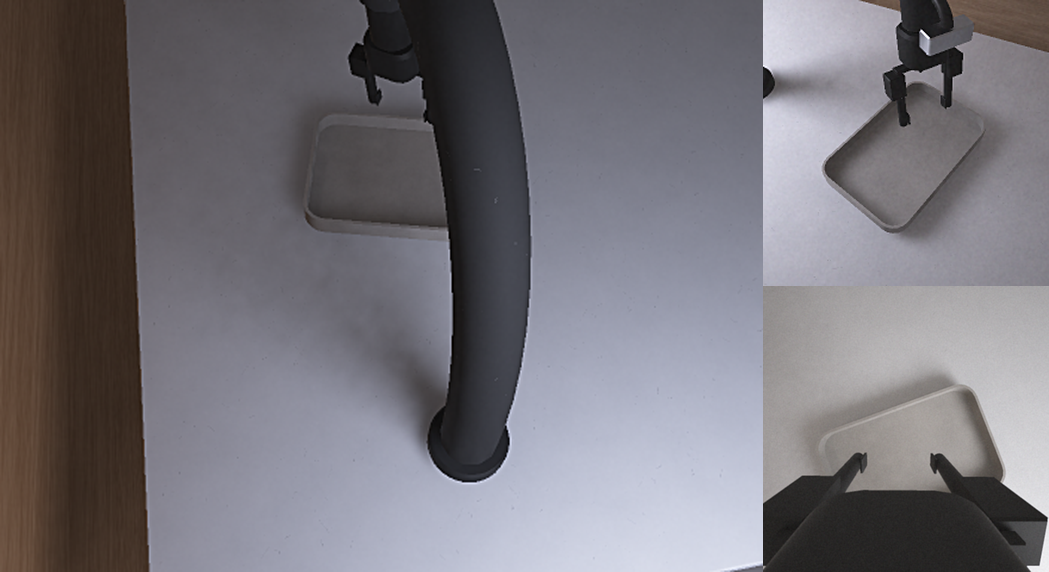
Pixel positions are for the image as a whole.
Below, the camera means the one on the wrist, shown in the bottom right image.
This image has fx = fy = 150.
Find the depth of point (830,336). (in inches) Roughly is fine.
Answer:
10 in.
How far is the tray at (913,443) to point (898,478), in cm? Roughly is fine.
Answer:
7 cm.
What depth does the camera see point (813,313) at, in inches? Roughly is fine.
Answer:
10 in.
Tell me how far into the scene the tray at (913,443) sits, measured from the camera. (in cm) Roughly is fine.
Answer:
26 cm.
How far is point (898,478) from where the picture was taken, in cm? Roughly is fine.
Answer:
25 cm.
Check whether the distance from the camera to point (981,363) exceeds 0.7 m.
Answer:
No.
